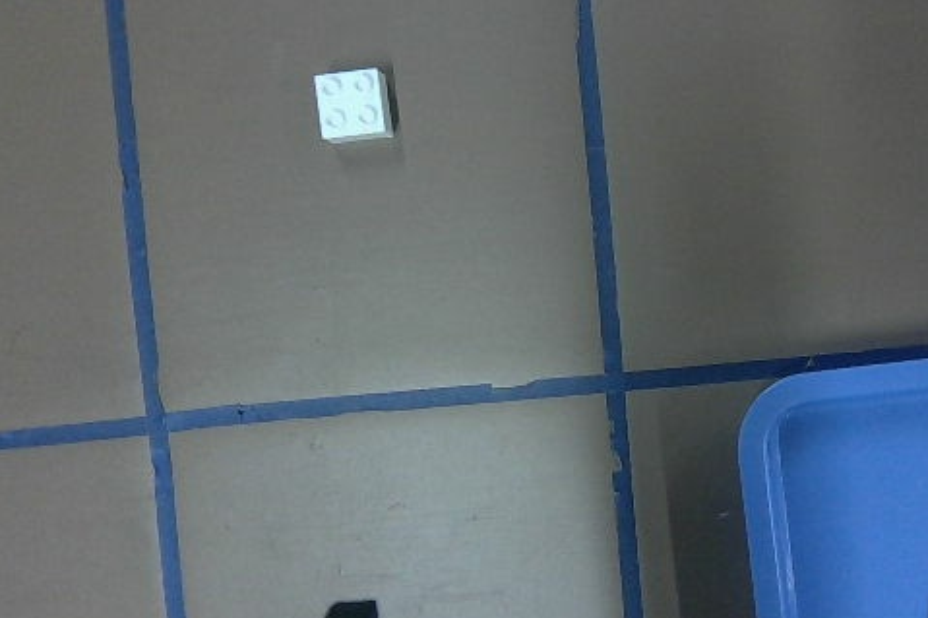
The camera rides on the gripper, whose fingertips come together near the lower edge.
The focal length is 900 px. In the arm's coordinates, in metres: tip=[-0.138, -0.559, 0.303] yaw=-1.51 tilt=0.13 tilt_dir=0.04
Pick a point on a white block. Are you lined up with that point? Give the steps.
White block: at (351, 97)
Spot straight below the gripper: (607, 413)
Gap right in the picture ≈ -0.123 m
Gap up in the picture ≈ 0.162 m
Picture right, in the arm's axes = (cos(yaw), sin(yaw)) = (cos(-1.51), sin(-1.51)) = (0.061, -0.998)
Picture up, in the arm's axes = (-sin(yaw), cos(yaw)) = (0.998, 0.061)
Move = gap right * picture right + gap up * picture up = -0.123 * (0.061, -0.998) + 0.162 * (0.998, 0.061) = (0.154, 0.133) m
Target = tip + move = (-0.138, -0.559) + (0.154, 0.133) = (0.016, -0.426) m
Distance to move = sqrt(0.154^2 + 0.133^2) = 0.203 m
Lined up (within 0.02 m)? 0.203 >= 0.02, so no
